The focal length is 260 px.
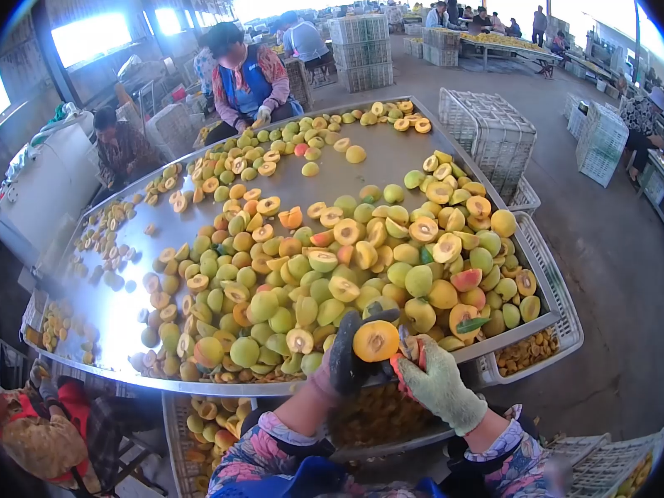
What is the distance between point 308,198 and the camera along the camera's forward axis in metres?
0.74

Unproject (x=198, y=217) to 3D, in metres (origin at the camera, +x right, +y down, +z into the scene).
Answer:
(-0.506, -0.118, 0.864)

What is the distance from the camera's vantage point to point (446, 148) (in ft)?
2.48

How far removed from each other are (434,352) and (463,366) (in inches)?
20.72

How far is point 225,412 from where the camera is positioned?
0.60 meters

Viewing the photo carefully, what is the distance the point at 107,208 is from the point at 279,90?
1217 mm

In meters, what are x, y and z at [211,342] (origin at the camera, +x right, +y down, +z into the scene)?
(-0.241, 0.187, 0.442)

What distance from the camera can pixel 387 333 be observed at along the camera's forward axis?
0.34m

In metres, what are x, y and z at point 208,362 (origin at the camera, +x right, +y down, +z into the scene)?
(-0.245, 0.225, 0.426)

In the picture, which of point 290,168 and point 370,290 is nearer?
point 370,290

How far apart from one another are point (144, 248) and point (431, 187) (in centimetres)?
104.2

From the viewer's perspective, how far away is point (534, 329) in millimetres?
363

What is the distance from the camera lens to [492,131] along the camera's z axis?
2.114 feet

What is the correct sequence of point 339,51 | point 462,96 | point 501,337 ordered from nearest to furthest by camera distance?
point 501,337 < point 462,96 < point 339,51

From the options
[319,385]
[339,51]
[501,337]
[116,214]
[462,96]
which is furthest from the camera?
[339,51]

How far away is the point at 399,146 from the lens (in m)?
0.84

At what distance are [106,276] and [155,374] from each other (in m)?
0.63

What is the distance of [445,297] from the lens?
0.41m

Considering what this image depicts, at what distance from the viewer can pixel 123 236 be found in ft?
2.94

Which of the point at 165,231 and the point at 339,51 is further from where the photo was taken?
the point at 339,51

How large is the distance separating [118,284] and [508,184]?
63.53 inches

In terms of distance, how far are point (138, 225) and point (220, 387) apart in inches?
36.13

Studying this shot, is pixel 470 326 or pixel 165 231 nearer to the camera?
pixel 470 326
